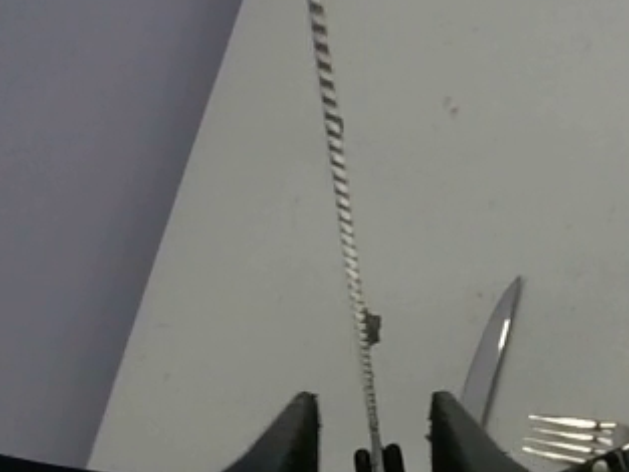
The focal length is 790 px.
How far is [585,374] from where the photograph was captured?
1.186 feet

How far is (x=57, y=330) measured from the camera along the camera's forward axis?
71.3 centimetres

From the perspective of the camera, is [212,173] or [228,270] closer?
[228,270]

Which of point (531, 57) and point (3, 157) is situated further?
point (3, 157)

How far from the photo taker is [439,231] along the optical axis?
0.464 m

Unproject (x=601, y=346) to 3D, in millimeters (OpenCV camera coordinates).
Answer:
(136, 52, 360)

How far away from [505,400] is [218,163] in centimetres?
37.1

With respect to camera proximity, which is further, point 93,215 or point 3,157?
point 93,215

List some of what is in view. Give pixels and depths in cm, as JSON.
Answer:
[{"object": "pink-handled knife", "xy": [489, 352], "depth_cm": 40.6}]

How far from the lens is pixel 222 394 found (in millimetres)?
573

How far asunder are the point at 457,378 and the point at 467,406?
0.059 ft

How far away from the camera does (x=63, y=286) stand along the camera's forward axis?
0.712 metres

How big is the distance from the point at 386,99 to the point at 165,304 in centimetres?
26.5

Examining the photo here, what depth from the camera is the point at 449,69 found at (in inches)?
19.84

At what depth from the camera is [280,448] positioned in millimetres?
112

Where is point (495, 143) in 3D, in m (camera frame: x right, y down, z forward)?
(0.105, -0.053, 0.454)

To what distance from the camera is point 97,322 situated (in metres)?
0.734

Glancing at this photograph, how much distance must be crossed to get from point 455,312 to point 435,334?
0.017m
